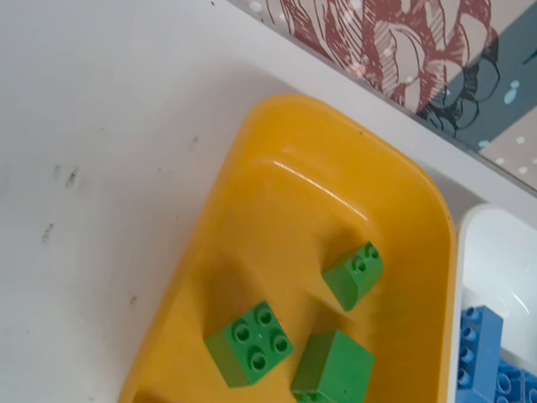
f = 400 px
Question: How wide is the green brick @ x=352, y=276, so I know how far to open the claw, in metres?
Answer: roughly 0.029 metres

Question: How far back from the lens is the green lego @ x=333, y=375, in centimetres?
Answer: Estimated at 23.7 centimetres.

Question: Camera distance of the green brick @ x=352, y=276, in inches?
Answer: Somewhere near 10.6 inches.

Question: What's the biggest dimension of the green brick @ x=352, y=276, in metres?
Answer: around 0.042 metres

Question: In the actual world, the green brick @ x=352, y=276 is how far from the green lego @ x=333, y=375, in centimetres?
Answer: Close to 6.4 centimetres.

